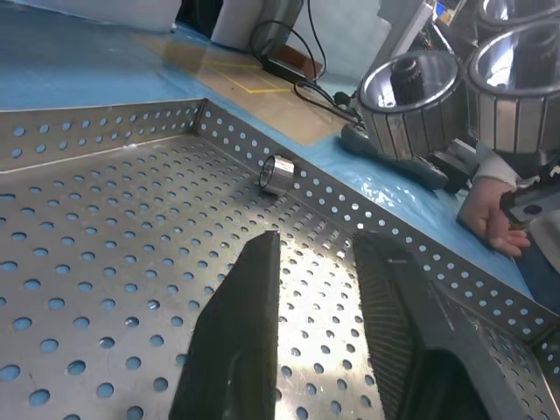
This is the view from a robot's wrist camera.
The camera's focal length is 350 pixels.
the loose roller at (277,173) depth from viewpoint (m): 0.31
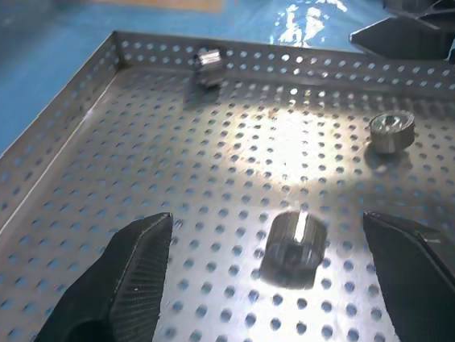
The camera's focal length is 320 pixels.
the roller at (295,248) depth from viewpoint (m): 0.19
